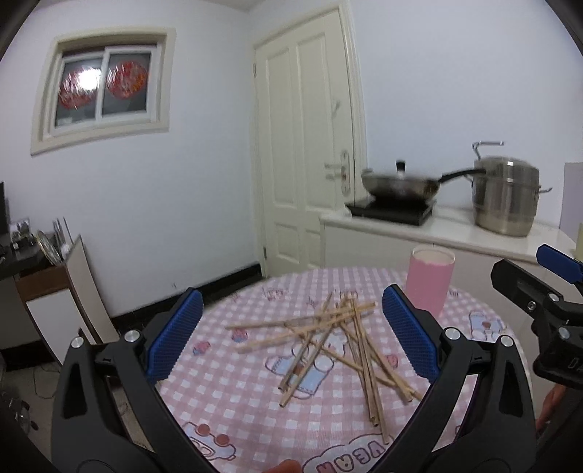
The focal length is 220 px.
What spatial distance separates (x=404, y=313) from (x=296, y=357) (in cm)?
23.8

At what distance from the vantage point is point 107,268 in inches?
41.95

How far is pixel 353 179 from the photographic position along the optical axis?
1.183 meters

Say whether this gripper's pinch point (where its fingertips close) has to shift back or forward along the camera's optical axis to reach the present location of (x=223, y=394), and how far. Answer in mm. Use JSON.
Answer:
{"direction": "forward", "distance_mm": 77}

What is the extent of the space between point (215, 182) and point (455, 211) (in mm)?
1512

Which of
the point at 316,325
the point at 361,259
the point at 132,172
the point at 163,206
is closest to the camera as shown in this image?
the point at 316,325

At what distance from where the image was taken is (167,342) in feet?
0.232

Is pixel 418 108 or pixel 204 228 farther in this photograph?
pixel 204 228

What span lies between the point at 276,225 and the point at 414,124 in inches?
46.66

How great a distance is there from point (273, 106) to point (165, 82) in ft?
2.678

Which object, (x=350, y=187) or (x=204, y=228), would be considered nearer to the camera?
(x=350, y=187)

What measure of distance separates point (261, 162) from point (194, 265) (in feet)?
3.035

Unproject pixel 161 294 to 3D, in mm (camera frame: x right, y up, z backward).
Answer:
(-954, -508, -1368)

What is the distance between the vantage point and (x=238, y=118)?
1.599m

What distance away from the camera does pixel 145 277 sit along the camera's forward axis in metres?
1.272

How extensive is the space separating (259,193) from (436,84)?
1448 mm

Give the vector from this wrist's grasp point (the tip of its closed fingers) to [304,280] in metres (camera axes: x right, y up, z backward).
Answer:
(0.024, -0.091, -0.365)

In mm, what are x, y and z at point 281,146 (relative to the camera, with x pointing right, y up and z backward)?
(-88, 539, -1500)

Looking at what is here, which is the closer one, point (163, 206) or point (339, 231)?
point (339, 231)

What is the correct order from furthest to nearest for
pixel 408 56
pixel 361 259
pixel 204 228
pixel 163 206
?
pixel 204 228 > pixel 163 206 > pixel 408 56 > pixel 361 259

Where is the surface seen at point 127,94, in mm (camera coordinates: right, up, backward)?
(-1134, 883, -1027)

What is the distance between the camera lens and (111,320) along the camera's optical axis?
1.072 m

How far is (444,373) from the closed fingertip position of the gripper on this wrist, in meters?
0.097

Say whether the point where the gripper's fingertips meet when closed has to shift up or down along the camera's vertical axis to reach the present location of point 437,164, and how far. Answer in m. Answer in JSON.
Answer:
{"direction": "up", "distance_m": 0.309}

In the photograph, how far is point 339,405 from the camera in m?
0.191

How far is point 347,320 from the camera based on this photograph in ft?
1.139

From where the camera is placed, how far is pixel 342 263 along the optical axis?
0.756 metres
